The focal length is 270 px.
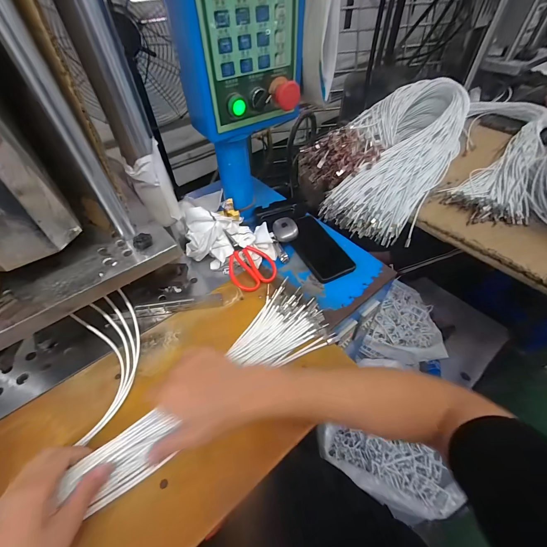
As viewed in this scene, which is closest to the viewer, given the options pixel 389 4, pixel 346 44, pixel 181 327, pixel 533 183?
pixel 181 327

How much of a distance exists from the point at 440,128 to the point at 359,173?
22.5 cm

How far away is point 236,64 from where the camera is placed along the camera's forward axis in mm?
366

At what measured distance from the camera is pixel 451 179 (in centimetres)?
72.5

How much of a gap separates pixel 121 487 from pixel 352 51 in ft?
7.812

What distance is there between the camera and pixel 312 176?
0.752m

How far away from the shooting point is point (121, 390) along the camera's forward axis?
35.9 centimetres

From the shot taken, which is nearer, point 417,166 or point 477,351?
point 417,166

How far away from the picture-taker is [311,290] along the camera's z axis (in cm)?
46.3

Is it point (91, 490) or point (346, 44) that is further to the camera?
point (346, 44)

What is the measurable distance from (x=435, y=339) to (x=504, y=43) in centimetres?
99.1

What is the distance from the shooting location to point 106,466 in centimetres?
28.8

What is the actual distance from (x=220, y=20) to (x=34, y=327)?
423mm

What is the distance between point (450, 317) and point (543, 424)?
58.1 cm

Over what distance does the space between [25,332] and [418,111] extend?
1.022 metres

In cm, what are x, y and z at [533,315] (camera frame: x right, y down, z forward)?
(105.1, 17.0, 109.2)

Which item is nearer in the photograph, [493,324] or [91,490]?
[91,490]

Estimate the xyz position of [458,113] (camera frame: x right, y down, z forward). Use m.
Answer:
(0.458, -0.397, 0.670)

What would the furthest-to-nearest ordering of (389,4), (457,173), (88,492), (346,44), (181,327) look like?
(346,44) → (389,4) → (457,173) → (181,327) → (88,492)

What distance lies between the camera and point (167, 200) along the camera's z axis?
44.2cm

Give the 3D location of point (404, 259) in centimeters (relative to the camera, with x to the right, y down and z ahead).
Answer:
(58.1, -6.2, 120.1)

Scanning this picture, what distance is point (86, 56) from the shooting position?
0.987 ft

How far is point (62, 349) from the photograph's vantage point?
0.401 m
